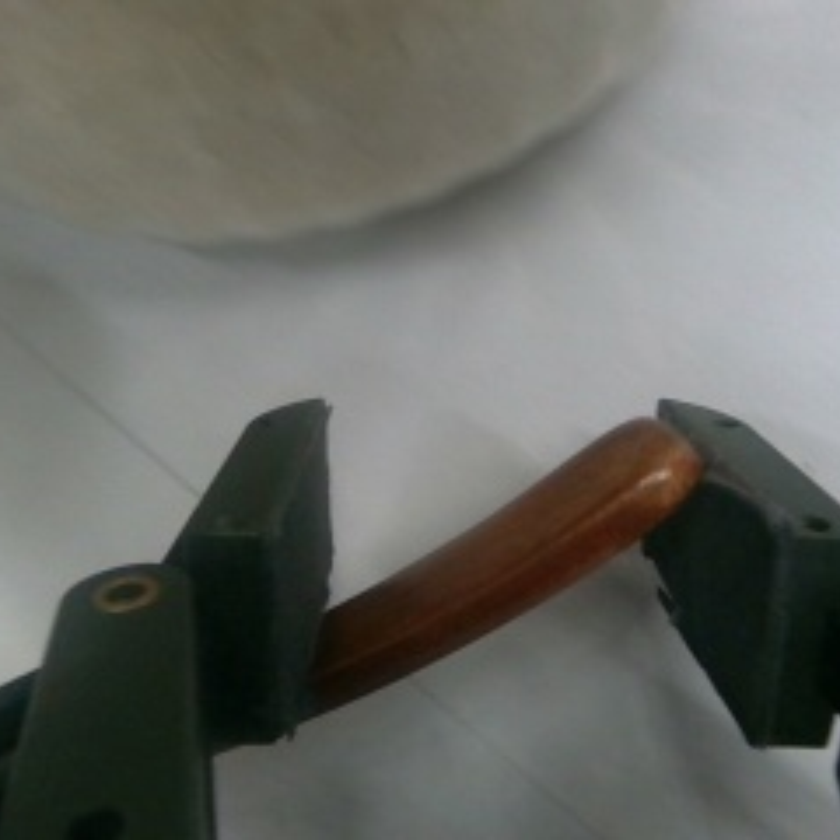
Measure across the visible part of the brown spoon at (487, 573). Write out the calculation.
Actual size ≈ 4.9 cm
Edges: (314, 685), (688, 445)
Size in pixels = √((688 - 314)² + (685 - 445)²) = 444 px
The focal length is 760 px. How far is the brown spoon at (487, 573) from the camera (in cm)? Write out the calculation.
Depth = focal length × actual size / size in pixels = 760 × 4.9 / 444 = 8.4 cm
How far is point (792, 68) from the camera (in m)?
0.138
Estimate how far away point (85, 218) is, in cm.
12.0
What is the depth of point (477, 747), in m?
0.107
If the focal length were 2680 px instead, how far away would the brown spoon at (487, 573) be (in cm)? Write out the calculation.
Depth = focal length × actual size / size in pixels = 2680 × 4.9 / 444 = 29.6 cm
